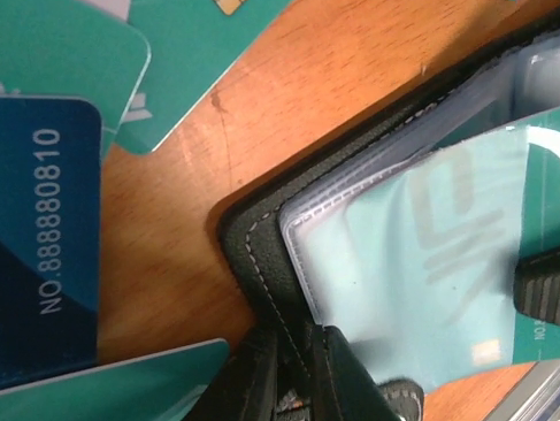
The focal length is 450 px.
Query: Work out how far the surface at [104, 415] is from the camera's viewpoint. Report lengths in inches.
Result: 3.1 inches
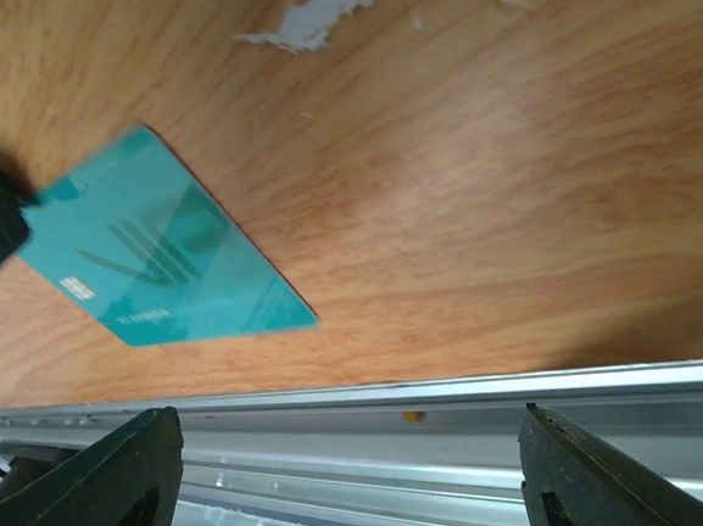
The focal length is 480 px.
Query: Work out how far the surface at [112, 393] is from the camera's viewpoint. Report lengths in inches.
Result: 8.2 inches
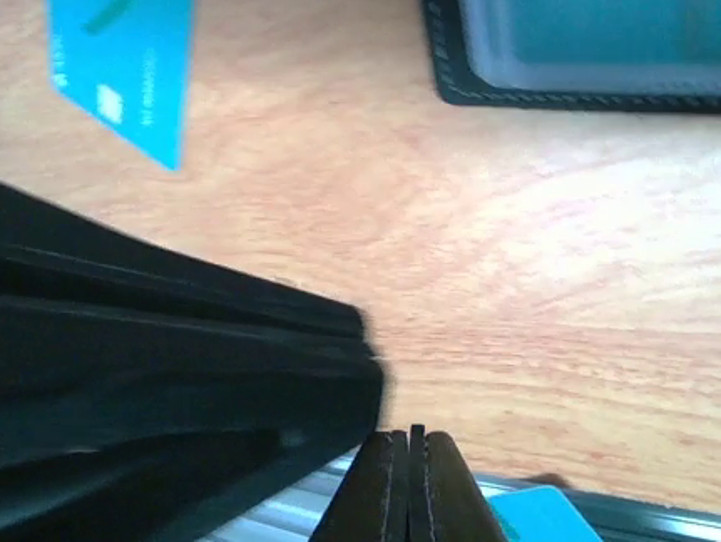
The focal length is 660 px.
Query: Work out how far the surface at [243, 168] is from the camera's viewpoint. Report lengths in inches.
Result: 7.3 inches
